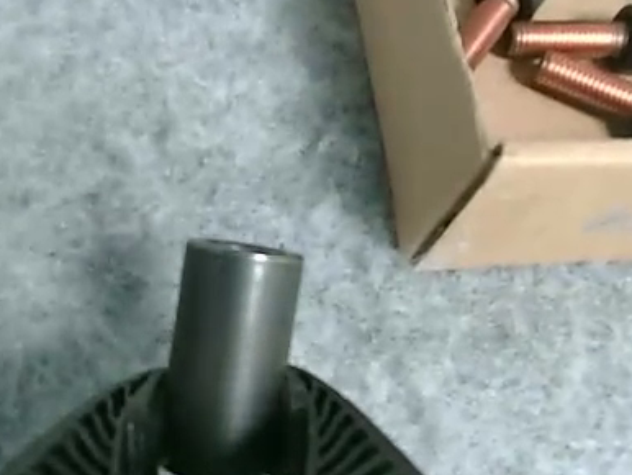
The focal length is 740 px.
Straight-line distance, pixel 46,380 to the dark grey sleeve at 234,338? 0.053m
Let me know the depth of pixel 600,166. 0.137m
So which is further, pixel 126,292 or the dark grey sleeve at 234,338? pixel 126,292
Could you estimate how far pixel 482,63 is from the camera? 0.206m
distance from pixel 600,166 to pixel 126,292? 0.096m
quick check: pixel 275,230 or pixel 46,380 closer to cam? pixel 46,380
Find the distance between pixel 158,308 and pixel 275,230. 0.033m
